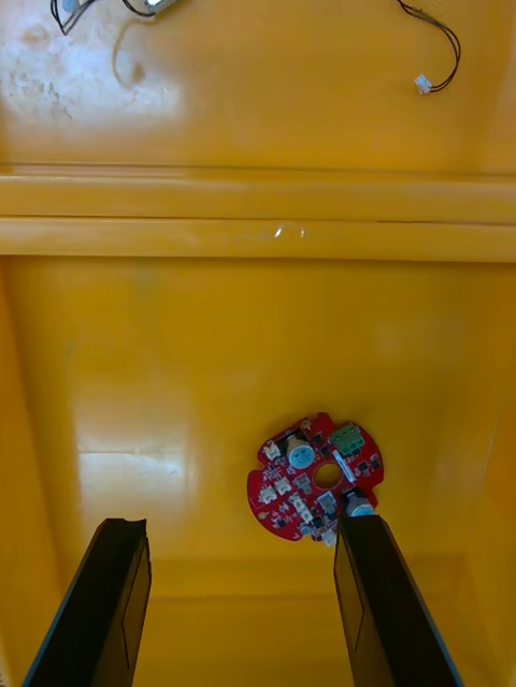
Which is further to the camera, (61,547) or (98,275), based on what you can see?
(61,547)

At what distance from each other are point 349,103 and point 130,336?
17.0 centimetres

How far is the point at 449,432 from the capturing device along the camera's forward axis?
0.274 metres

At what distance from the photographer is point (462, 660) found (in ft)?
0.967

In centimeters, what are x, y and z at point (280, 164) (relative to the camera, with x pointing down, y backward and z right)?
(-8.7, -21.6, 1.7)

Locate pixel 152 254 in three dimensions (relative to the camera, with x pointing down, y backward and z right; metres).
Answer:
(-0.031, -0.166, -0.038)

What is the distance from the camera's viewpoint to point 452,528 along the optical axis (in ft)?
0.991

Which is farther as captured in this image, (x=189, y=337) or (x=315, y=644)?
(x=315, y=644)

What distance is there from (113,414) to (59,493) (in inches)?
2.94

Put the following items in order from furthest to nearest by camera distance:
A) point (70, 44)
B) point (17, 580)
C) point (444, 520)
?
point (444, 520) > point (17, 580) > point (70, 44)

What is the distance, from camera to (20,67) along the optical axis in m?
0.199

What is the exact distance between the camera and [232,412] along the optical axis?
0.265m

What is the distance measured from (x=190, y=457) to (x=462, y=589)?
234 millimetres

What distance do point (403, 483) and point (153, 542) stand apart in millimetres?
180

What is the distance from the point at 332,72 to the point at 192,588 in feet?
1.143

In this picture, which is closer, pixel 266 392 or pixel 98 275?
pixel 98 275

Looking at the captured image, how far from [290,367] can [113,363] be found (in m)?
0.106

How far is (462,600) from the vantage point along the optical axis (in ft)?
1.035

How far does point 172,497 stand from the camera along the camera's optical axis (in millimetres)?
286

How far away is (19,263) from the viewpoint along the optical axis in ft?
0.758

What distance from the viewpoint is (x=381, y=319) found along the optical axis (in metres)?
0.246

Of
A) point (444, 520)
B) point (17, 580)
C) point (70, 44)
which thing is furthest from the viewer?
point (444, 520)

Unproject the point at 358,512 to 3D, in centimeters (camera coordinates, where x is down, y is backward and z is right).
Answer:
(11.3, -26.4, 7.0)
